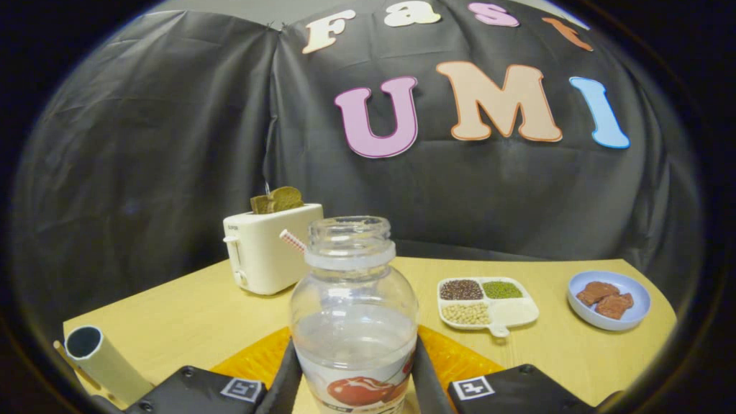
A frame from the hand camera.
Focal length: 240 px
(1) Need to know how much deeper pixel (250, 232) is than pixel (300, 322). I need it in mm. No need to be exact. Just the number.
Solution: 300
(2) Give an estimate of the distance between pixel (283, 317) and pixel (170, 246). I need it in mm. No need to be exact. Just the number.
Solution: 695
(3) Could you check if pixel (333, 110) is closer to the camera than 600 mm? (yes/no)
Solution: no
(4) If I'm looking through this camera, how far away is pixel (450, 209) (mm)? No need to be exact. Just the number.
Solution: 704
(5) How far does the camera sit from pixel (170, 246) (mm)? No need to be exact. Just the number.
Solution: 651
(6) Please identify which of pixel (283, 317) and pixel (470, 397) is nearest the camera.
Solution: pixel (470, 397)
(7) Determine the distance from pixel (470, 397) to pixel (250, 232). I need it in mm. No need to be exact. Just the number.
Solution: 428
